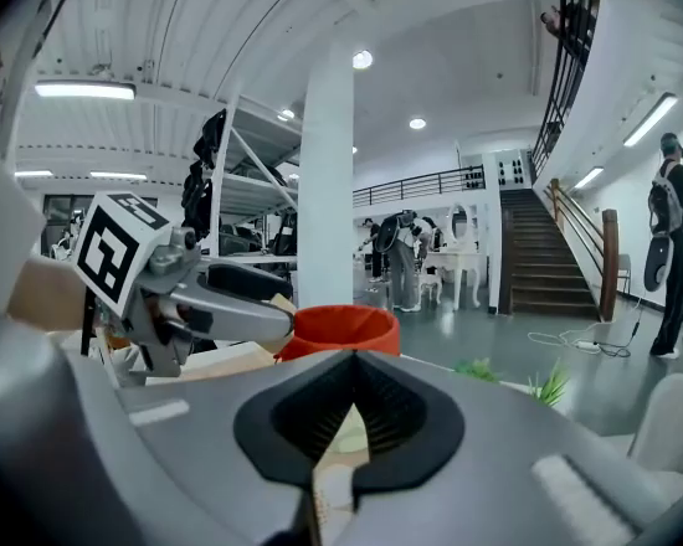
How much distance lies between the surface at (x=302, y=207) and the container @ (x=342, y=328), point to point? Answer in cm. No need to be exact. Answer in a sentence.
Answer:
distance from the surface at (x=302, y=207) to the container @ (x=342, y=328) is roughly 83 centimetres
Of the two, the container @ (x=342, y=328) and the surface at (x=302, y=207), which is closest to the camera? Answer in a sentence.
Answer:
Comparing how far the container @ (x=342, y=328) and the surface at (x=302, y=207) are from the camera, the nearer is the container @ (x=342, y=328).
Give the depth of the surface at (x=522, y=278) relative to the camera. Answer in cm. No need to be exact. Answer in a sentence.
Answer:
The range from the camera to the surface at (x=522, y=278) is 200 centimetres.
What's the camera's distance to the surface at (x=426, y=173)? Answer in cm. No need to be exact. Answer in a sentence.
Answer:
The surface at (x=426, y=173) lies at roughly 553 centimetres from the camera.
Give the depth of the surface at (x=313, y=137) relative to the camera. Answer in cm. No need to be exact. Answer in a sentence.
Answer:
The depth of the surface at (x=313, y=137) is 93 centimetres.
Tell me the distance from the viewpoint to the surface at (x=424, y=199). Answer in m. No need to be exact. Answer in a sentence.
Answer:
The surface at (x=424, y=199) appears at a camera distance of 5.55 metres.
